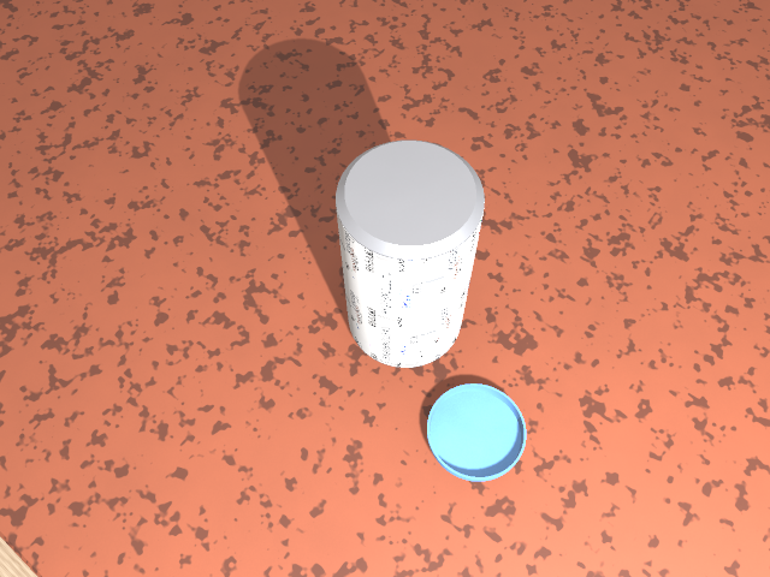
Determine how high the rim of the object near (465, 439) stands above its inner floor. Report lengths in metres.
0.006 m

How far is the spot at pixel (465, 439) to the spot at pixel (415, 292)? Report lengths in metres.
0.100 m

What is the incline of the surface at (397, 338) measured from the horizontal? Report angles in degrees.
90 deg

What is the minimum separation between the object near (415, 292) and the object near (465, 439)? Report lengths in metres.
0.020 m

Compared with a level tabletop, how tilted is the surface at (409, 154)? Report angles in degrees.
0 deg

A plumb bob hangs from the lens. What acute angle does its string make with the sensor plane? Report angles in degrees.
60 deg

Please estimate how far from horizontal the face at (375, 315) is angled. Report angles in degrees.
90 deg

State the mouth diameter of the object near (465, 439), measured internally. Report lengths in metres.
0.050 m

